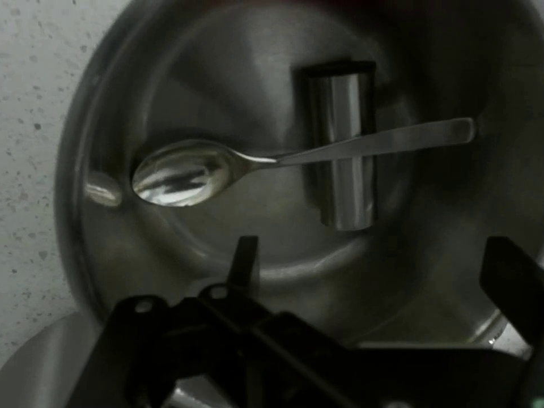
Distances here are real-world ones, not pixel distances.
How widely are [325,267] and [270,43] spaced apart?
0.131 m

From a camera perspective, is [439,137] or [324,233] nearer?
[439,137]

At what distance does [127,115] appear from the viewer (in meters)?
0.196

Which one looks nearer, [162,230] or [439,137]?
[439,137]

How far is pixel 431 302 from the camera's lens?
0.718 feet

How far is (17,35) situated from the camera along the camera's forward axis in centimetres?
18.4

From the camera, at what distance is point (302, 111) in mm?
216

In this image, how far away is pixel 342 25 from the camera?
0.205 metres

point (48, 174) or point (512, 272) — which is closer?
point (512, 272)

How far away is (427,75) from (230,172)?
0.112m

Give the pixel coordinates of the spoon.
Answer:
(183, 172)

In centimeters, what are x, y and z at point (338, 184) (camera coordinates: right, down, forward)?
(3.5, -1.0, 21.5)

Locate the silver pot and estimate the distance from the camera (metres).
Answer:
(526,130), 0.182 metres

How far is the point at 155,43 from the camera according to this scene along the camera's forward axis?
0.188 m

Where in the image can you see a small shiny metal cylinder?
(345, 198)

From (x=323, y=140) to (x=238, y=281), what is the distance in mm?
106

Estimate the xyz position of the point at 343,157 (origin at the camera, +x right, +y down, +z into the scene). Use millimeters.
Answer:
(36, -23, 205)

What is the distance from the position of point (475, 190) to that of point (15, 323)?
0.833 feet

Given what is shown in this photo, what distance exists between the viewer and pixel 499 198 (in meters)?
0.201

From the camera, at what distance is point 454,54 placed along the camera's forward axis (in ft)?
0.635
